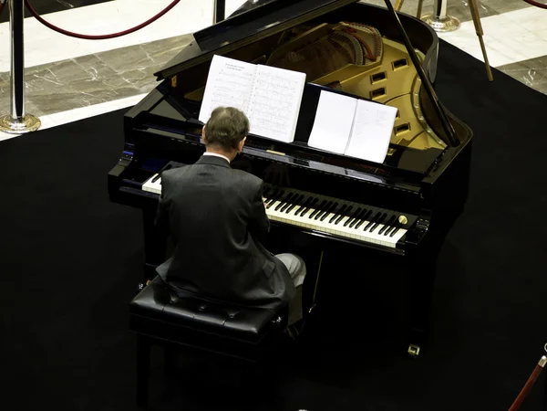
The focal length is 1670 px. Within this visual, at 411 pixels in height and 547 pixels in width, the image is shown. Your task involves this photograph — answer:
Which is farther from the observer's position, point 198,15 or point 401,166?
point 198,15

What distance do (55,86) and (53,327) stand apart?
13.6ft

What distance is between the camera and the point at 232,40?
8.09 m

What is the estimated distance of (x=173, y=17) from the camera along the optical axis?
552 inches

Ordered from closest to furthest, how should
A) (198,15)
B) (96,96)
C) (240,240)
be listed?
1. (240,240)
2. (96,96)
3. (198,15)

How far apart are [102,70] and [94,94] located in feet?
1.99

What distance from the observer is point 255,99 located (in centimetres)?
785

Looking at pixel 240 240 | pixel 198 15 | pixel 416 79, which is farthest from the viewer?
pixel 198 15

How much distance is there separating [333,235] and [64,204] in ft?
8.91

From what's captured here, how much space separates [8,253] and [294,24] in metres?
2.18

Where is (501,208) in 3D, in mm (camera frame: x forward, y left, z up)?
(10183, -1392, -19)

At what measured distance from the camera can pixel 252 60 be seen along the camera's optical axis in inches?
345

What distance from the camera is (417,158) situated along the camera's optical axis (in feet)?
25.3

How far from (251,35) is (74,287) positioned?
1.71 meters

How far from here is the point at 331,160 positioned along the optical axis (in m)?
7.80

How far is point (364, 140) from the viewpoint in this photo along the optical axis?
7702 millimetres

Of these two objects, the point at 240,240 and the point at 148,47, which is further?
the point at 148,47

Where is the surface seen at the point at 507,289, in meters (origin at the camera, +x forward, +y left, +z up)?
(9.02, -1.26, -0.46)

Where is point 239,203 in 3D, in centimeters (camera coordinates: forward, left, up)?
(663, 14, 1)

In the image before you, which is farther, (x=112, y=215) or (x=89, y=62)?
(x=89, y=62)

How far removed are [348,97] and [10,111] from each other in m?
4.24

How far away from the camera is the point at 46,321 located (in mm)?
8343

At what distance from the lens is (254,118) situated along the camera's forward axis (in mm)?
7886
